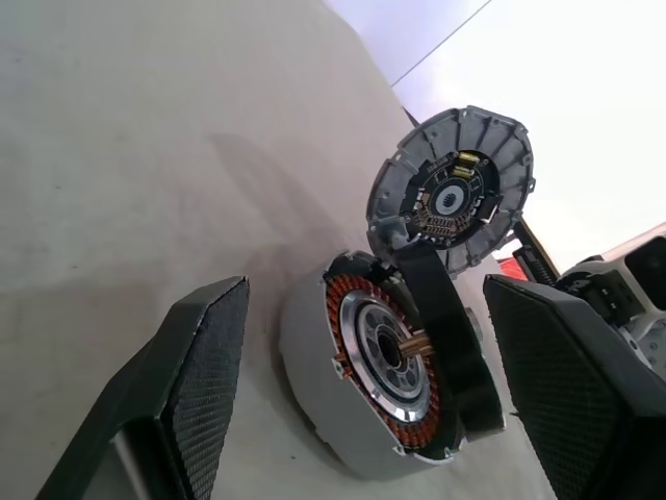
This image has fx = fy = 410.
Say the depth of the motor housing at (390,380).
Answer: 140 mm
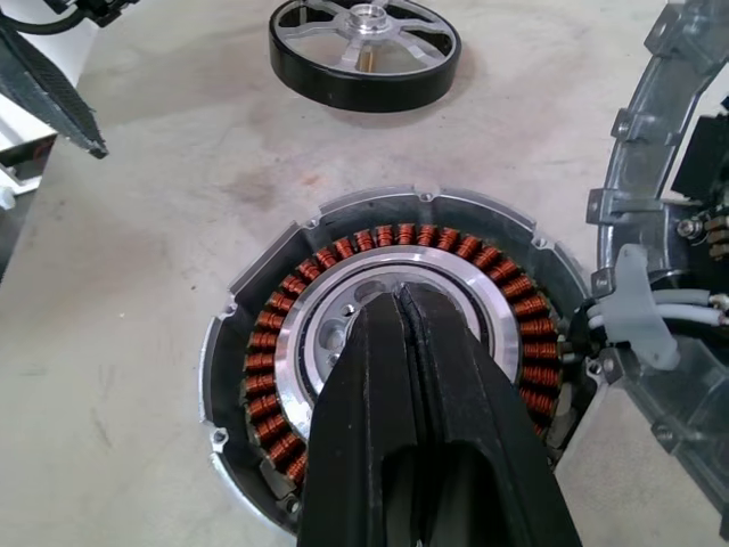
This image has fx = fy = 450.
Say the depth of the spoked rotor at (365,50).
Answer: 193 mm
